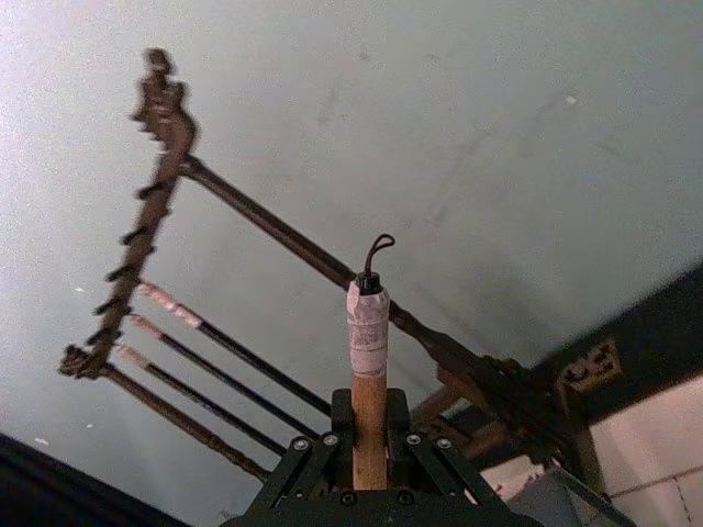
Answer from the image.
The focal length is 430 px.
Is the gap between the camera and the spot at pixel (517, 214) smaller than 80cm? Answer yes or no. yes
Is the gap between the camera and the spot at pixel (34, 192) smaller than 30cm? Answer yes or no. no
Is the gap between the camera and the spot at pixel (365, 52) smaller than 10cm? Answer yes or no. no
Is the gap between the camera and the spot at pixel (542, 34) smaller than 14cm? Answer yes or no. no
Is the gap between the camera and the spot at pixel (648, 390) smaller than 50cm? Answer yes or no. yes
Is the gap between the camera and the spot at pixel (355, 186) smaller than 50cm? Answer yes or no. yes
